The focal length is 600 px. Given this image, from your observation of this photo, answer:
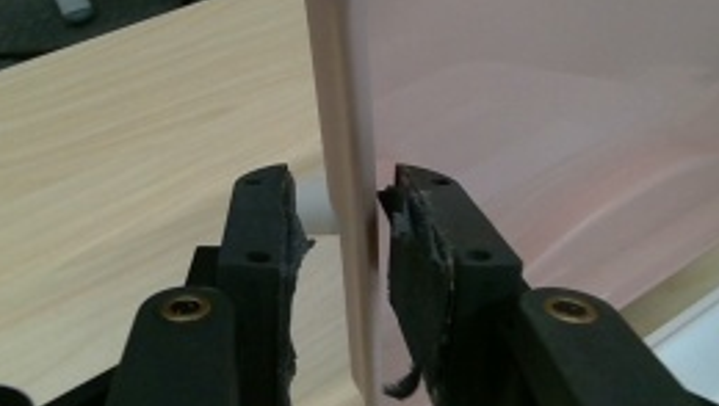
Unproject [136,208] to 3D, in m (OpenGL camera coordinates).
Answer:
(-0.136, -0.004, -0.352)

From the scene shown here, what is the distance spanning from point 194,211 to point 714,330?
262 mm

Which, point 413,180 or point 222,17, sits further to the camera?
point 222,17

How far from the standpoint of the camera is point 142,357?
2.39 inches

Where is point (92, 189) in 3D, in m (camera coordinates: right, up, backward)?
(-0.166, 0.008, -0.356)

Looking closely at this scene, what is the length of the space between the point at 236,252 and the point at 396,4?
0.072 metres

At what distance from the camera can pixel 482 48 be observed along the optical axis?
0.164 metres

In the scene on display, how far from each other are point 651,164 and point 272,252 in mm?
199

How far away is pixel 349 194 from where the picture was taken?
0.356ft

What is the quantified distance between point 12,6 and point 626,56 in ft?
5.028

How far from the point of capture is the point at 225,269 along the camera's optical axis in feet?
0.250

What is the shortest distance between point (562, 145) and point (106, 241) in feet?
0.839

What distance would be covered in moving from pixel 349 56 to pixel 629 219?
17.6 centimetres

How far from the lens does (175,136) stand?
0.385 meters

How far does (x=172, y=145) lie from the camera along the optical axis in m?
0.381

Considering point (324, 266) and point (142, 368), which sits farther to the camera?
point (324, 266)

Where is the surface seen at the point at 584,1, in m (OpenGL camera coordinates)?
(0.065, 0.059, -0.180)

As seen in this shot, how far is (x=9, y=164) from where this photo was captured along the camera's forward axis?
0.358m

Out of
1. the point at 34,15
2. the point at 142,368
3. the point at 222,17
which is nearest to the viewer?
the point at 142,368

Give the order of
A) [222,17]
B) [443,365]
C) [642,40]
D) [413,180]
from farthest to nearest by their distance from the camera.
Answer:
[222,17] > [642,40] > [413,180] > [443,365]

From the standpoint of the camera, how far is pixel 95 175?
362mm

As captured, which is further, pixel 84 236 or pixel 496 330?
pixel 84 236

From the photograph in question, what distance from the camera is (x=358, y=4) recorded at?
3.45 inches
